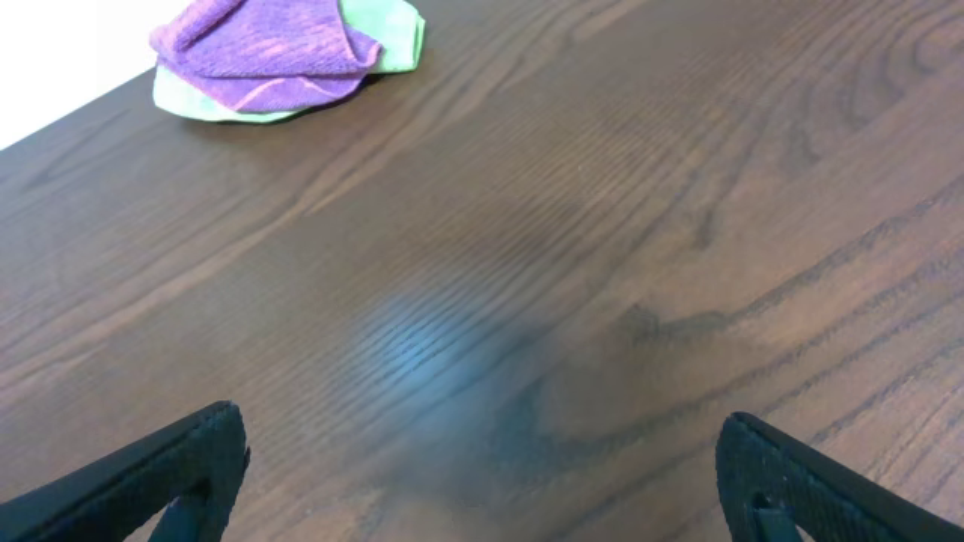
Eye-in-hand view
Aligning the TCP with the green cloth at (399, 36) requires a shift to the left.
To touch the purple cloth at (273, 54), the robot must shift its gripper 14.7 centimeters to the left, 6.6 centimeters up and 30.3 centimeters forward.
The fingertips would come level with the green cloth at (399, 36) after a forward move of 34.6 centimeters.
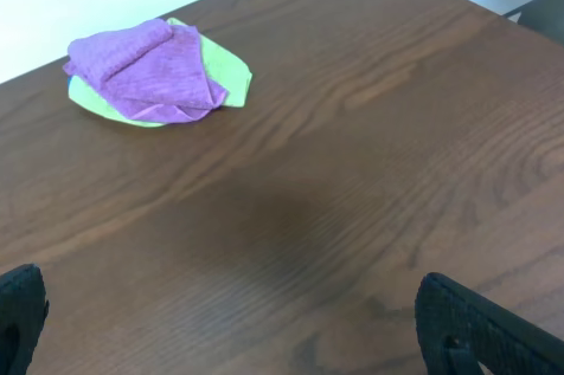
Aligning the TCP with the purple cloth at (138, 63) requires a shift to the left.
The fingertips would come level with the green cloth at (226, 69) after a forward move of 41.7 centimeters.
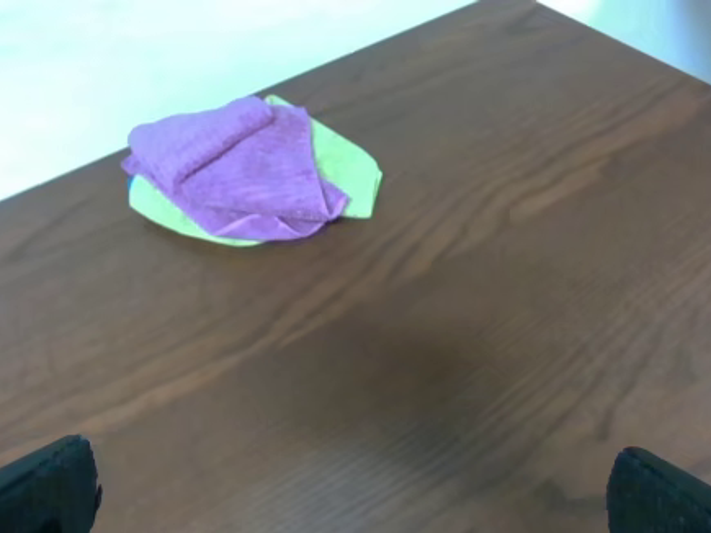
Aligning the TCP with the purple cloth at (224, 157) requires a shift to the left.
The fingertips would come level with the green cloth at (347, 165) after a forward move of 41.7 centimeters.
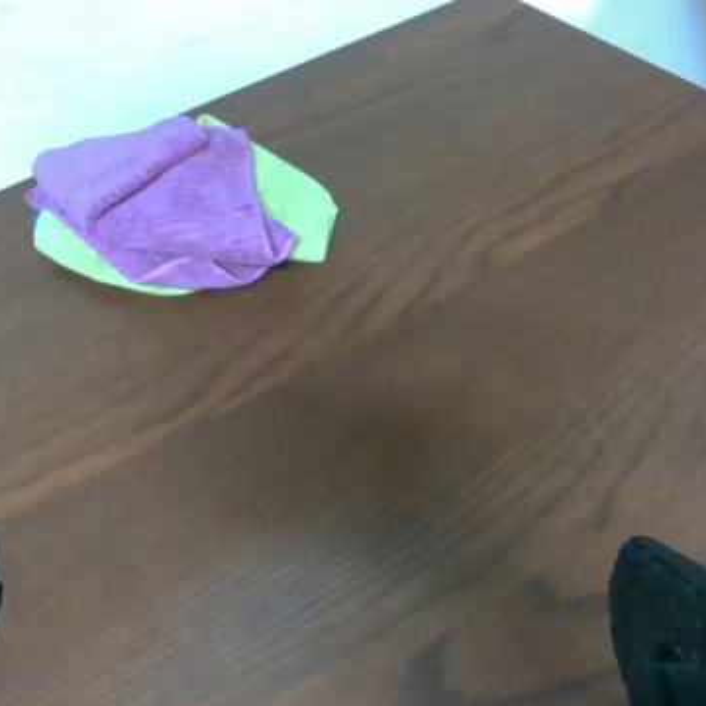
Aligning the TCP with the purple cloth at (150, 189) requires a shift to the left.
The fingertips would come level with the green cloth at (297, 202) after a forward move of 41.5 centimeters.
